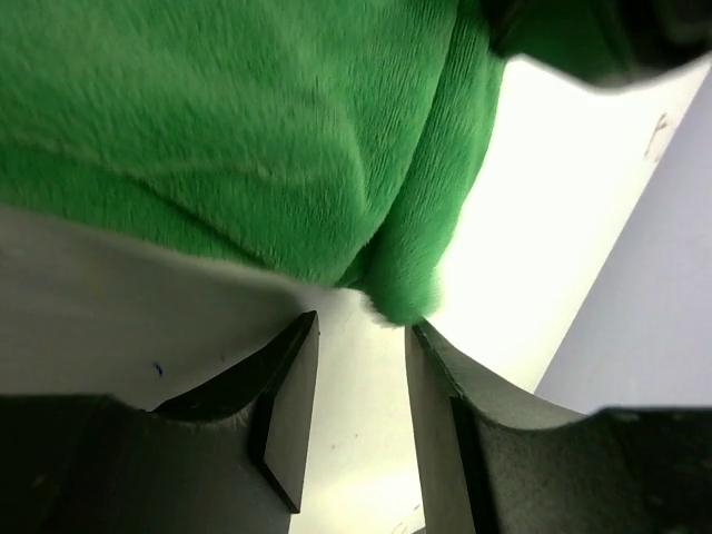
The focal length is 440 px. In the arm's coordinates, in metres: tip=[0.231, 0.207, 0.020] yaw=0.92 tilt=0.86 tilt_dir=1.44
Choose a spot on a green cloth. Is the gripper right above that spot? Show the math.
Green cloth: pixel (303, 139)
Where the gripper would land: (329, 308)
Offset right in the picture: about -0.031 m
Offset up in the picture: about 0.069 m
Picture right, in the arm's axes = (cos(yaw), sin(yaw)) = (cos(0.92), sin(0.92)) = (0.606, 0.796)
Picture up, in the arm's axes = (-sin(yaw), cos(yaw)) = (-0.796, 0.606)
Move = offset right * picture right + offset up * picture up = -0.031 * (0.606, 0.796) + 0.069 * (-0.796, 0.606) = (-0.074, 0.017) m
Goal = tip + move = (0.231, 0.207) + (-0.074, 0.017) = (0.157, 0.224) m
Length of the move = sqrt((-0.074)^2 + 0.017^2) = 0.076 m
Lined up (within 0.02 m)? 0.076 >= 0.02, so no
